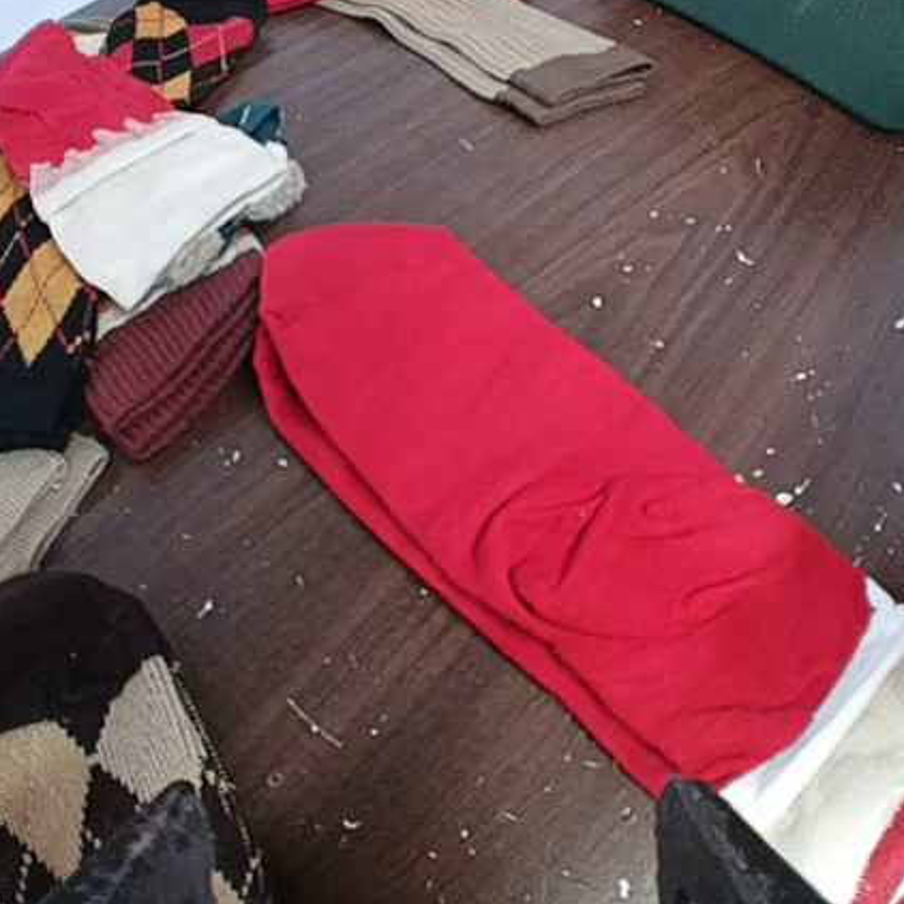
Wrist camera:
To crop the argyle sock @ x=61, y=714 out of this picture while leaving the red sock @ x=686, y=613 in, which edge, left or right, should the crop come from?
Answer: Left
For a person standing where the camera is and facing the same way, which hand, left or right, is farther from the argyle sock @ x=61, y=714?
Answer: Right
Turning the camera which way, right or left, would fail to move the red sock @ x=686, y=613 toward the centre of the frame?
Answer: Left
